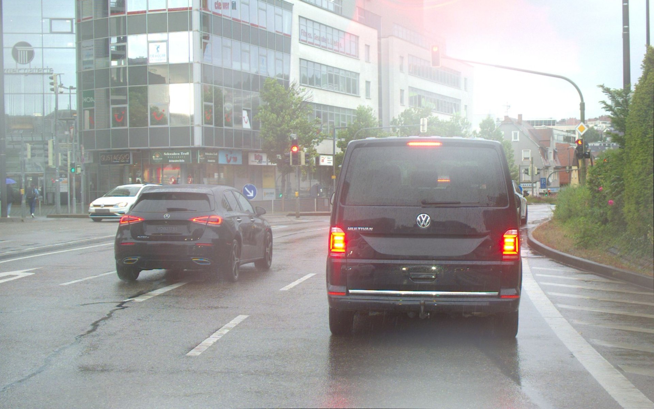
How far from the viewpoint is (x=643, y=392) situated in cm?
872

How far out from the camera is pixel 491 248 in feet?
34.8

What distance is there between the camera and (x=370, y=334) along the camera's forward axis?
10.7m

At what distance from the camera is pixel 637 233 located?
22028mm

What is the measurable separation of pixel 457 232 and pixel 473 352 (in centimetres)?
109

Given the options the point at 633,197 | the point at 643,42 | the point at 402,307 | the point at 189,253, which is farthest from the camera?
the point at 643,42

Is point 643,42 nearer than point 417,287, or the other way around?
point 417,287

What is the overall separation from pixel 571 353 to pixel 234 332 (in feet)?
11.2

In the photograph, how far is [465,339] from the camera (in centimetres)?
1072

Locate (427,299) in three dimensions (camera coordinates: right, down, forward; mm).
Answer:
(929, 893, 10580)

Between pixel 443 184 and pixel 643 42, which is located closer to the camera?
pixel 443 184

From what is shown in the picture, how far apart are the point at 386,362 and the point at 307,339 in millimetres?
840

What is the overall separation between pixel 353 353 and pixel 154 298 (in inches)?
201

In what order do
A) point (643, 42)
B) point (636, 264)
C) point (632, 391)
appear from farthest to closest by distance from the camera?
point (643, 42) → point (636, 264) → point (632, 391)

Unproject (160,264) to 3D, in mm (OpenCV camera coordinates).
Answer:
(-2336, 907, 16599)

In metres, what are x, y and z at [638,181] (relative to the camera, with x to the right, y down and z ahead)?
(5.35, -0.31, 19.93)

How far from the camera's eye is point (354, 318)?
10.8 metres

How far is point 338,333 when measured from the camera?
10.7 m

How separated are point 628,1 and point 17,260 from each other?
17.7m

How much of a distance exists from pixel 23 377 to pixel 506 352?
423 cm

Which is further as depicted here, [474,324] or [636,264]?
[636,264]

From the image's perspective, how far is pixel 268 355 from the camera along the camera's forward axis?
10.6m

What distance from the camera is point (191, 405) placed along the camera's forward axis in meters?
8.16
